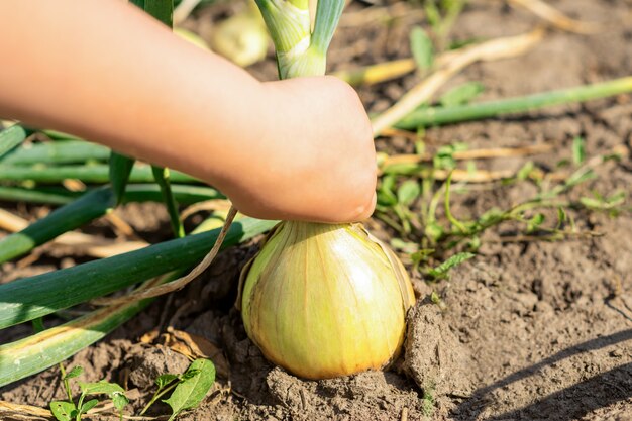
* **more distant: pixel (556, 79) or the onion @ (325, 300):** Pixel (556, 79).
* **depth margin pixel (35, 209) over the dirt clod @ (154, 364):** 20 centimetres.
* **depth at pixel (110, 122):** 45 centimetres.
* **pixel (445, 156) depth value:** 74 centimetres.
